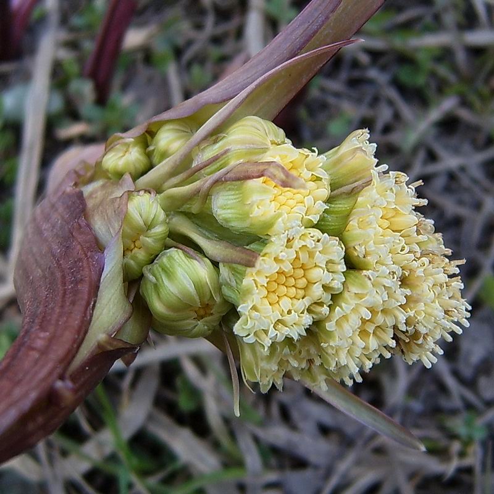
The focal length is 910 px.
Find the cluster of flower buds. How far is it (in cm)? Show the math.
Location: (285, 252)
Edge pixels: (100, 175), (465, 323)
Size in pixels = √((465 - 100)² + (323 - 175)²) = 394 px
True size ≈ 2.9 cm
Depth = focal length × true size / size in pixels = 910 × 2.9 / 394 = 6.7 cm
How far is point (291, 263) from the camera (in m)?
0.064
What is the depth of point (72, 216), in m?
0.071
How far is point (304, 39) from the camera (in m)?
0.073
